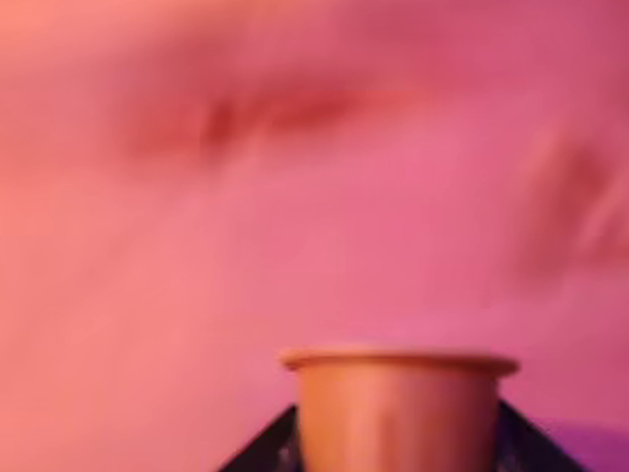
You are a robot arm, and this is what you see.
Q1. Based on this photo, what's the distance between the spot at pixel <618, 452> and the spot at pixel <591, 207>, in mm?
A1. That's roughly 53 millimetres.

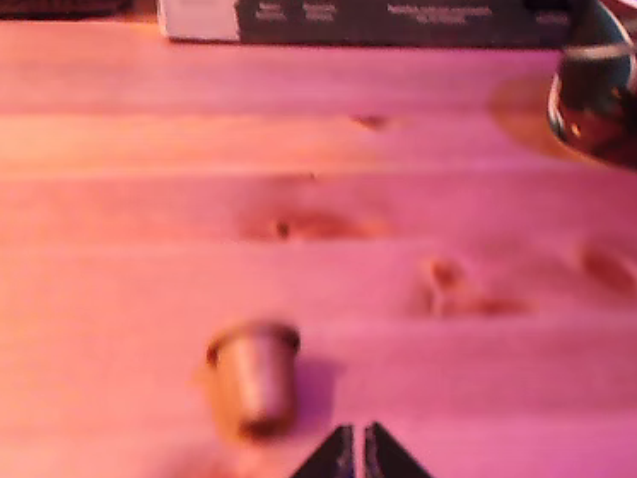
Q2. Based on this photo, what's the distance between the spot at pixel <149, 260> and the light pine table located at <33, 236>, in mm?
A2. That's roughly 47 millimetres.

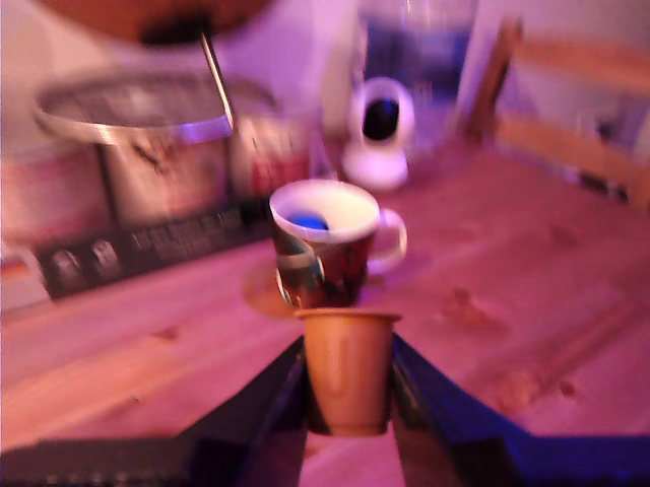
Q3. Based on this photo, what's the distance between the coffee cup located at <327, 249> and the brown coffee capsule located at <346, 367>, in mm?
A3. That's roughly 210 millimetres.

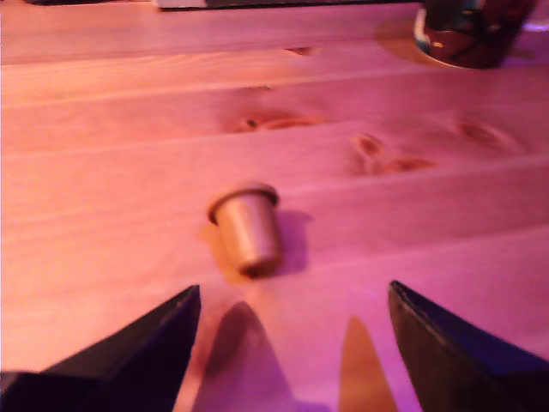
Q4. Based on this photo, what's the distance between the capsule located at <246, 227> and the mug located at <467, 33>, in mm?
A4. That's roughly 217 millimetres.

